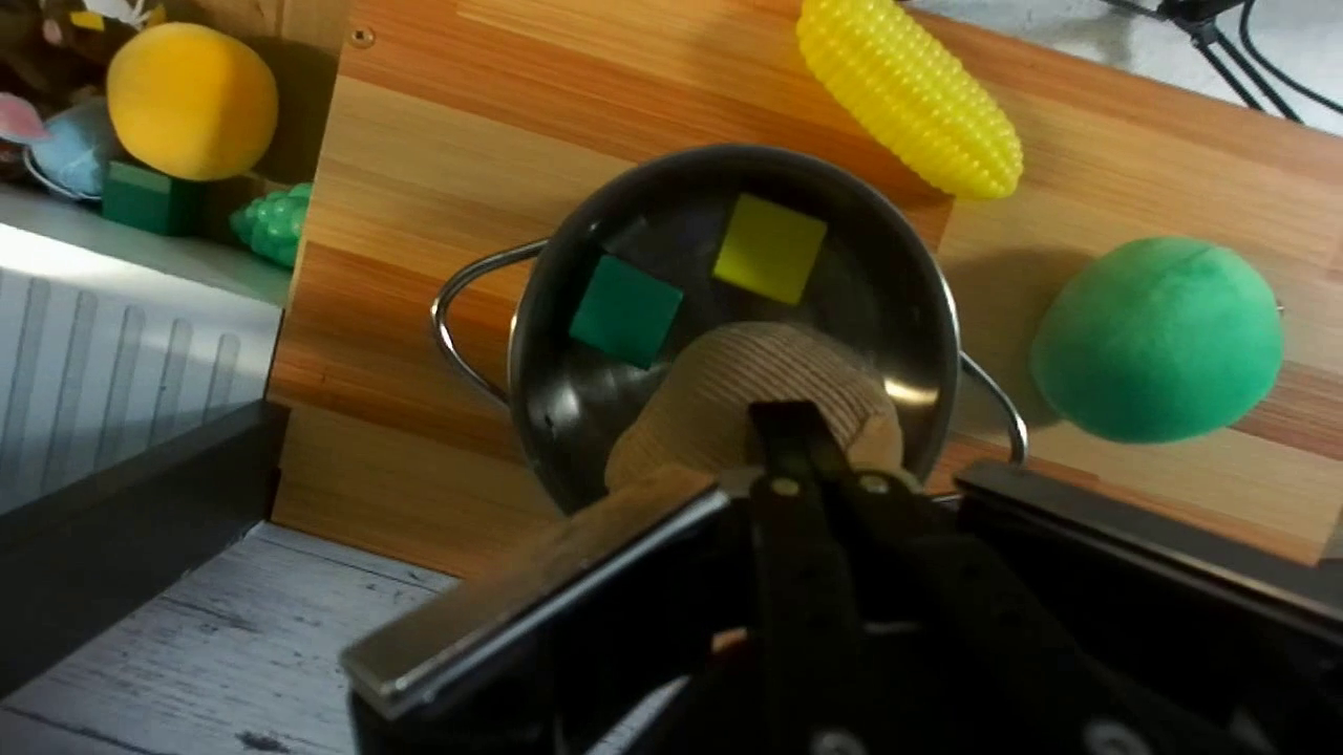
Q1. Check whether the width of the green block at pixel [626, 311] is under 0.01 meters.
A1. No

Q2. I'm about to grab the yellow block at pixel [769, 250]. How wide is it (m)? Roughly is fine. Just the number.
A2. 0.03

